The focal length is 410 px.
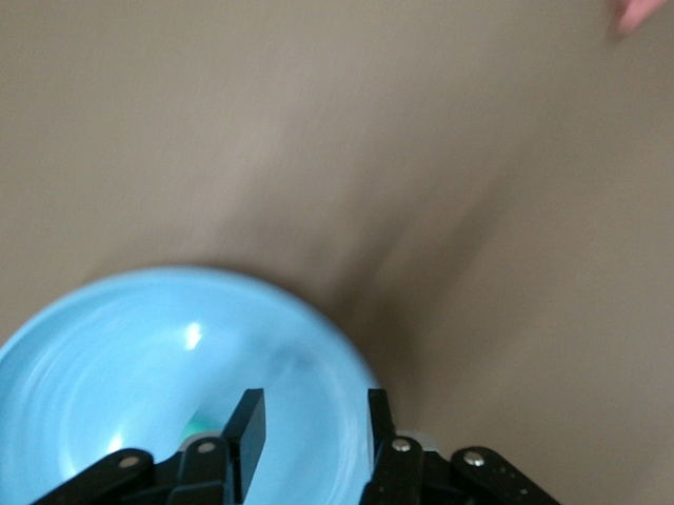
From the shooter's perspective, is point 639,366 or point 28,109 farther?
point 639,366

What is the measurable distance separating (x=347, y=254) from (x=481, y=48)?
12.2 centimetres

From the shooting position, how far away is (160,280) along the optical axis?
18.2cm

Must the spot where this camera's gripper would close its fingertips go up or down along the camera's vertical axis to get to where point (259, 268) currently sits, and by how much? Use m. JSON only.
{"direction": "up", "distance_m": 0.056}

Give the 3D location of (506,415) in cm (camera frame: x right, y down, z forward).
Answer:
(9.3, 8.8, 22.7)

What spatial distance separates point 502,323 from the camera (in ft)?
0.722

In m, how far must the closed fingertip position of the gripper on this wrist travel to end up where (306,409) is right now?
0.050

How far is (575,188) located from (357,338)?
140 mm

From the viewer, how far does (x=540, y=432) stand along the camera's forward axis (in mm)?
230

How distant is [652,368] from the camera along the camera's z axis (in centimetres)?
23.1

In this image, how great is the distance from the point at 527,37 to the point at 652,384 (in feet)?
0.670

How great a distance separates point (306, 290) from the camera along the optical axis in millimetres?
209

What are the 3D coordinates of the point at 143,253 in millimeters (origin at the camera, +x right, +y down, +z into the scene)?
(-97, -2, 200)

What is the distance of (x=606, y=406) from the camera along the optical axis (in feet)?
0.758

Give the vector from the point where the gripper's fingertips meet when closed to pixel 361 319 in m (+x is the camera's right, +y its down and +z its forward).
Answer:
(0.022, -0.030, 0.049)

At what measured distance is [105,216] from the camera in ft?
0.644

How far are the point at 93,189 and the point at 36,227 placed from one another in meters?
0.033

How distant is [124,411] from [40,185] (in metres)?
0.118

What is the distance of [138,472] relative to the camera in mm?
104

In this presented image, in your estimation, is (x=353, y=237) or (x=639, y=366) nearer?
(x=353, y=237)

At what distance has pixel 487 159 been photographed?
0.684 ft

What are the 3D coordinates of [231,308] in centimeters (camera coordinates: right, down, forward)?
(-5.3, 2.5, 19.7)

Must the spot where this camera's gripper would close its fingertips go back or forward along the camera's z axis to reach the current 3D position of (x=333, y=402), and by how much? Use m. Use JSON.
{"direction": "forward", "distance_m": 0.043}

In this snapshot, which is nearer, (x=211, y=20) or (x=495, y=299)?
(x=211, y=20)

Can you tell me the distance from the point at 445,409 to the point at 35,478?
21.2 cm
